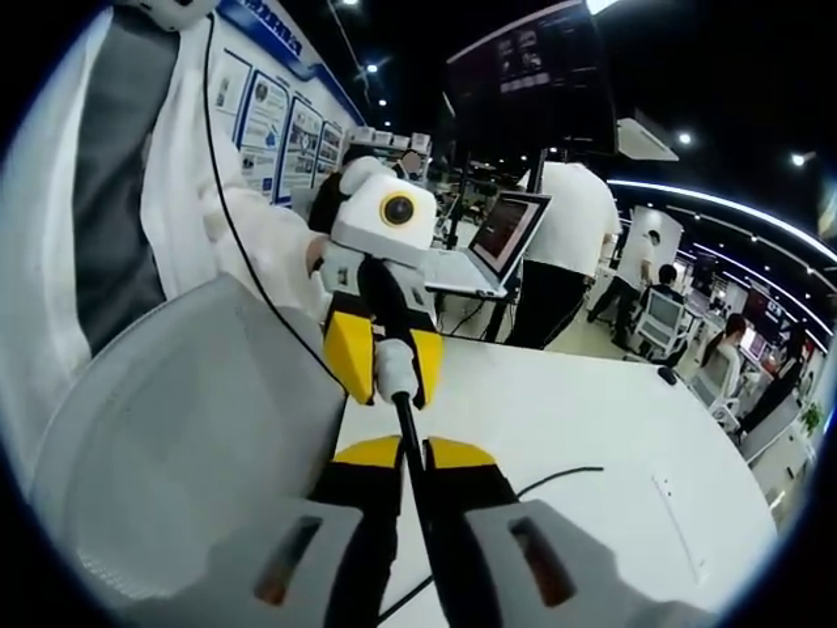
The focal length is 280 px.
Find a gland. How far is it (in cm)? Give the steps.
Position in the image: (394, 368)
Edge pixels: (376, 373), (413, 368)
Apparent size = √((413 − 376)² + (373 − 368)²) = 37 px
Actual size ≈ 1.9 cm
Distance = focal length × actual size / apparent size = 280 × 1.9 / 37 = 14.4 cm
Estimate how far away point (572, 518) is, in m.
0.26
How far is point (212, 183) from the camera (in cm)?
22.0
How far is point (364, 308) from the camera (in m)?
0.17
